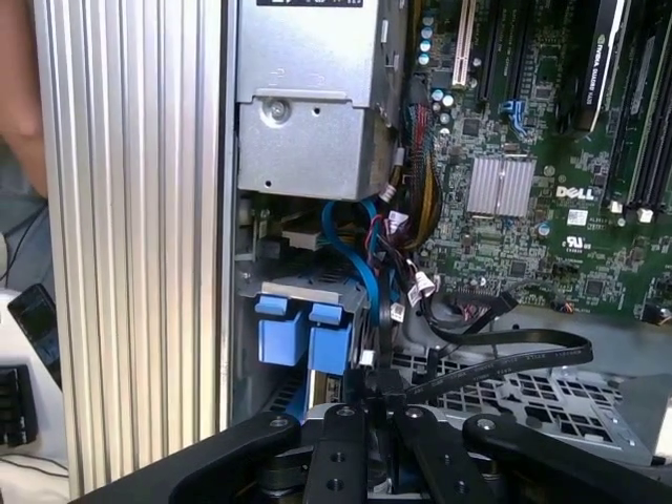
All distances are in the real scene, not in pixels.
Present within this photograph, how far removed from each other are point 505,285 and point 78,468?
53.6cm

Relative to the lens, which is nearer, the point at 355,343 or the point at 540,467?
the point at 540,467

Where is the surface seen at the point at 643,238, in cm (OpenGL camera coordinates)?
(22.7, 1.3, -30.4)

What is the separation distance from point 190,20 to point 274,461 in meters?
0.388

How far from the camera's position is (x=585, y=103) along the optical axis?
233mm

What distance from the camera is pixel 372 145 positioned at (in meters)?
0.225

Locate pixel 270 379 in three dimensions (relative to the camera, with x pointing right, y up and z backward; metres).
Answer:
(-0.051, -0.094, -0.316)

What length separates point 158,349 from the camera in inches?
17.31

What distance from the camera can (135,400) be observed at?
463mm

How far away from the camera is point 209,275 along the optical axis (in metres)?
0.412

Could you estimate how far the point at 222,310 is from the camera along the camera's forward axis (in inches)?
8.75

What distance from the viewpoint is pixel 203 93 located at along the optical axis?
0.377 m

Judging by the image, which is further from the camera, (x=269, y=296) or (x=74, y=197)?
(x=74, y=197)

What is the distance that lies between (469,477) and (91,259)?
17.92 inches

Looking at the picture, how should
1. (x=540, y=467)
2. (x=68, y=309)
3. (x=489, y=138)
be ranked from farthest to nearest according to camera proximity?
(x=68, y=309)
(x=489, y=138)
(x=540, y=467)

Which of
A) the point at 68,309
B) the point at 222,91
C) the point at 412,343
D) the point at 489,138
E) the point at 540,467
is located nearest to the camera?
the point at 540,467

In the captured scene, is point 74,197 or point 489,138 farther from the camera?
point 74,197

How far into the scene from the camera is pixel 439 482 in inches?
3.26

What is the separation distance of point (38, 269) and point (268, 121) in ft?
2.290

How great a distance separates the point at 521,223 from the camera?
12.65 inches

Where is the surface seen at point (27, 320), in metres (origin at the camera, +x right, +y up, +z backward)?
(-0.460, -0.096, -0.611)

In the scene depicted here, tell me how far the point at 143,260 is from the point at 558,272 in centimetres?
38.4

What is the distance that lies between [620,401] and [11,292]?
2.619ft
